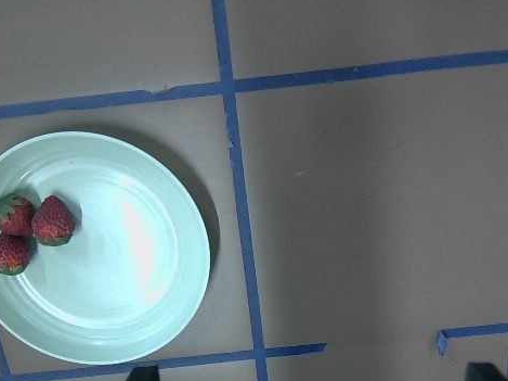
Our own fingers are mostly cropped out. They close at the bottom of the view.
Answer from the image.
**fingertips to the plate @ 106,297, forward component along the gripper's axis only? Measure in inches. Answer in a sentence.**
The axial distance from the jaws to the plate @ 106,297 is 10.8 in.

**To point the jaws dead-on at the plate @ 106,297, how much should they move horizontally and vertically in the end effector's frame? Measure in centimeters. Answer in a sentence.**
The alignment correction needed for the plate @ 106,297 in the gripper's own frame is 16.6 cm to the left and 5.9 cm down.

